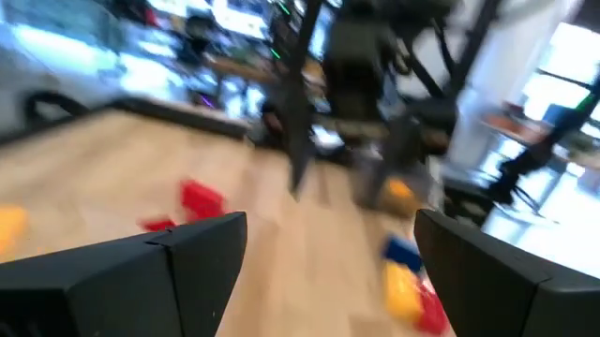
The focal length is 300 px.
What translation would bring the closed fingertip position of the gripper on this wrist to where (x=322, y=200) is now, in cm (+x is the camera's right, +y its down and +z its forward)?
(2.4, 3.4, 43.9)

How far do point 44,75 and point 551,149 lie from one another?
4.087 metres

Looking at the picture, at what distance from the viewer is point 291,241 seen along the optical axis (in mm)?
413

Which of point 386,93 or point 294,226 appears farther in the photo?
point 294,226

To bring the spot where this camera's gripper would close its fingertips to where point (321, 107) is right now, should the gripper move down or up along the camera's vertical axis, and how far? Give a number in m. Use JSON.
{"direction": "up", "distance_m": 0.081}

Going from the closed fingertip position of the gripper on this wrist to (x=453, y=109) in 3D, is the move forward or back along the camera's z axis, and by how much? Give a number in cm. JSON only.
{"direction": "forward", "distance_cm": 13.9}

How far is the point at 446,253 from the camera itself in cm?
8.6

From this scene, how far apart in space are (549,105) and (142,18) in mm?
5359

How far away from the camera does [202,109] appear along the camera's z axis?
80.6 cm

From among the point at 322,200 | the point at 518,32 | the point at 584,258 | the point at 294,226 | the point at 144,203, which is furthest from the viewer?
the point at 518,32

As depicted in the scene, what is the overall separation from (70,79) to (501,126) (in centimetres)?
489.7

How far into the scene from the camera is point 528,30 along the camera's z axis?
374.4cm

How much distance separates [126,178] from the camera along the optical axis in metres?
0.443

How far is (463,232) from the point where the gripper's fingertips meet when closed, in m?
0.043

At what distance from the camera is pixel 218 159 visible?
584mm

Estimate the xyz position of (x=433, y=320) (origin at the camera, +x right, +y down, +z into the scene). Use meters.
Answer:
(0.141, 0.161, 0.325)

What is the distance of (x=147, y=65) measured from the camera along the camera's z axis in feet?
13.212

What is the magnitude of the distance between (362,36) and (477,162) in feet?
14.238

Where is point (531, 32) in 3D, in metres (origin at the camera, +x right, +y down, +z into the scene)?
(2.845, -1.740, 3.750)

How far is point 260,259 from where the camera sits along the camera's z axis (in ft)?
1.193

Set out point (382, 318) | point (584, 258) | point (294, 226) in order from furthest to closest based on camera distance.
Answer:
point (584, 258) → point (294, 226) → point (382, 318)

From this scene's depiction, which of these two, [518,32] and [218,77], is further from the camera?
[518,32]

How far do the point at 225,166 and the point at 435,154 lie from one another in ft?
1.283

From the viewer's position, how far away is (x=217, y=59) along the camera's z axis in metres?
1.913

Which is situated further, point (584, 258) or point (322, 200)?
point (584, 258)

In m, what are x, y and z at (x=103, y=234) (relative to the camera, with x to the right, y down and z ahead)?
(-0.220, 0.070, 0.332)

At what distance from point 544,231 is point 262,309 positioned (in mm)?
3937
